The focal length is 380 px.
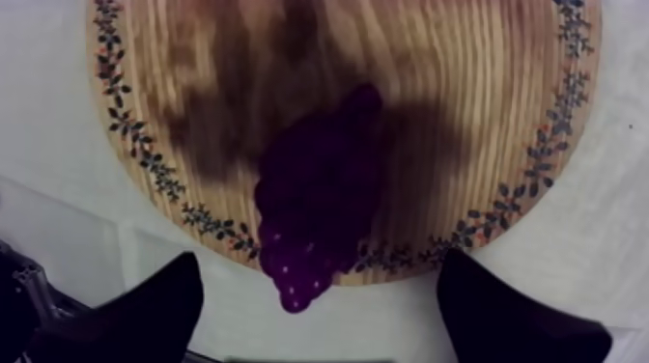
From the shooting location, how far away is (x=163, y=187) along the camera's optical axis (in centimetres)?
22.9

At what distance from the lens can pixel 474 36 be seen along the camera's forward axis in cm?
17.4

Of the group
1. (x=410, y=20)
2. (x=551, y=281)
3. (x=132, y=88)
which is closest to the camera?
(x=410, y=20)

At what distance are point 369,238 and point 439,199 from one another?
0.049 meters

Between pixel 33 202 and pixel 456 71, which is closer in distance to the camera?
pixel 456 71

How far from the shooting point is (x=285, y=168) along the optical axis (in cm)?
17.7

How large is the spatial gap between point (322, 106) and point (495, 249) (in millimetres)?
141

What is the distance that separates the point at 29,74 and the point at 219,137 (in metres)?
0.186

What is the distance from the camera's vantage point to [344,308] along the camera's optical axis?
10.20 inches

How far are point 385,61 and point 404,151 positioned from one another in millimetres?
50

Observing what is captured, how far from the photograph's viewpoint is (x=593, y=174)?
19.6cm

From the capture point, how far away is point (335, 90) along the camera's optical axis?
0.646 feet

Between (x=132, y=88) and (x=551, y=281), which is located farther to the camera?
(x=551, y=281)

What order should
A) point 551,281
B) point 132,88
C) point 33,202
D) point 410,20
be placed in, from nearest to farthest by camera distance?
1. point 410,20
2. point 132,88
3. point 551,281
4. point 33,202

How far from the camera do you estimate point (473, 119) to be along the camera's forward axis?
19.2cm

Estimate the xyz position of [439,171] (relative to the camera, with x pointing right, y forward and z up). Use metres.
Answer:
(0.058, 0.204, 0.007)

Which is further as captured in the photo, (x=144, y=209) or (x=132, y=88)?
(x=144, y=209)

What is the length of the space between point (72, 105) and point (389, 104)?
224 millimetres

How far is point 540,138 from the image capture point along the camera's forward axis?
18.2cm

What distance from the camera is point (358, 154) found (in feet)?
0.566

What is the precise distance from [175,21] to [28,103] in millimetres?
166

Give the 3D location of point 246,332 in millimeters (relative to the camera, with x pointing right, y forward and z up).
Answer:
(-73, 286, -123)

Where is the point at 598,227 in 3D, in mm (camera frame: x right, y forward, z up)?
(179, 209, -30)
